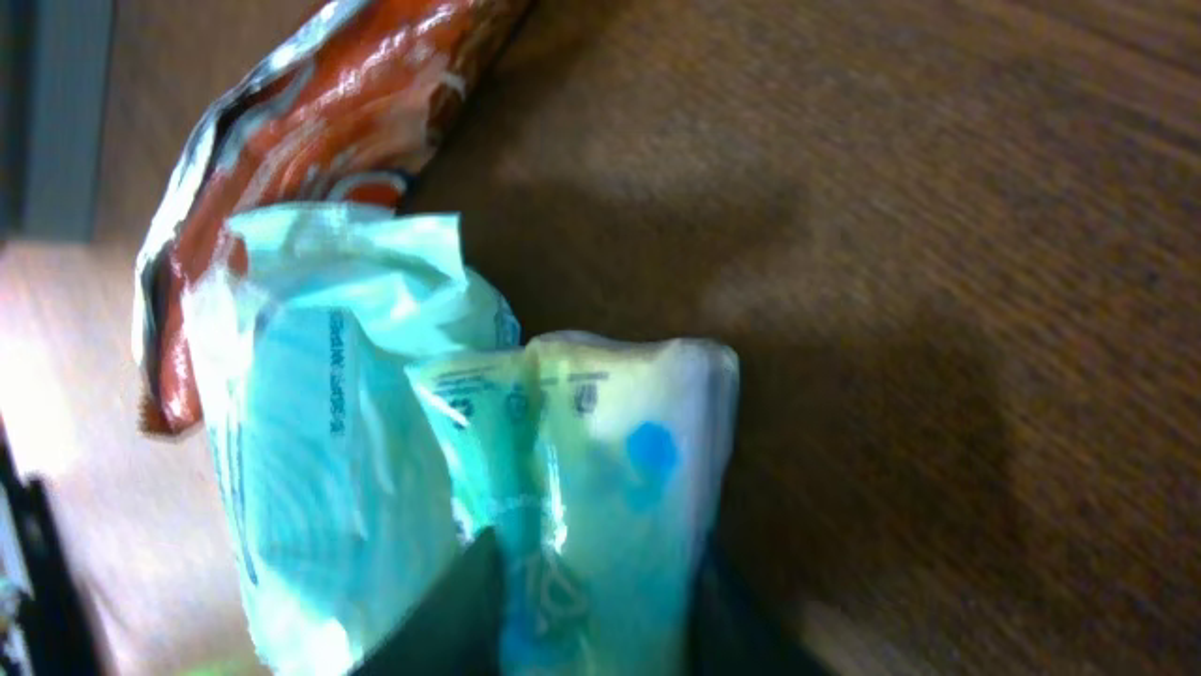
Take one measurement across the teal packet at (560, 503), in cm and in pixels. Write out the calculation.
Physical size ≈ 3.6 cm
Edges: (453, 503), (717, 503)
Size in pixels = 717 − 453 = 264 px
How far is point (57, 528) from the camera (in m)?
0.403
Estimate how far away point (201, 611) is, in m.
0.249
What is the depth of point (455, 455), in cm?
8.2
